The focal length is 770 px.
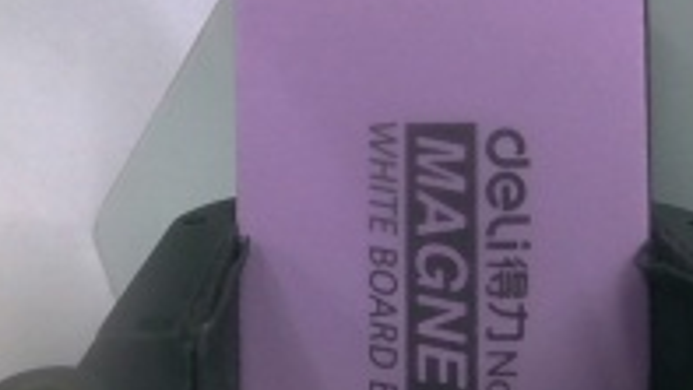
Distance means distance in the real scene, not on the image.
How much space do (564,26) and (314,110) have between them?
31mm

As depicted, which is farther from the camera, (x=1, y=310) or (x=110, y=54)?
(x=110, y=54)

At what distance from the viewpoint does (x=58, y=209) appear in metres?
0.23

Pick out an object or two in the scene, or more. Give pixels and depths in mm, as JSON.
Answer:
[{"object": "purple whiteboard eraser", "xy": [441, 226], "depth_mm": 90}]

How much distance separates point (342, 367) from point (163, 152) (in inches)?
4.84

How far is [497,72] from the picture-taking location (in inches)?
3.52

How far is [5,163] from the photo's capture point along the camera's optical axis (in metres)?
0.24

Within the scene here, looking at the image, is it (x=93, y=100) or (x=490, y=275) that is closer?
(x=490, y=275)

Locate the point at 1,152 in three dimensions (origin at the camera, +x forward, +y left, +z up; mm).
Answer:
(240, 107, 13)

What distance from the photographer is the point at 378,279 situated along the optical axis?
90 mm

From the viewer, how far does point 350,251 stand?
3.59 inches

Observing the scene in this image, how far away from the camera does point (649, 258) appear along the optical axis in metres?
0.09

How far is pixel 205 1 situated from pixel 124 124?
0.08m

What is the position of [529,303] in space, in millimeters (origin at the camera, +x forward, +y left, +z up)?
(88, -21, -13)

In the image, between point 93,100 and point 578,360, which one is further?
point 93,100

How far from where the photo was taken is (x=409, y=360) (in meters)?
0.09

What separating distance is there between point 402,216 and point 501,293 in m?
0.01

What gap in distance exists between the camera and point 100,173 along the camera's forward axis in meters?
0.24
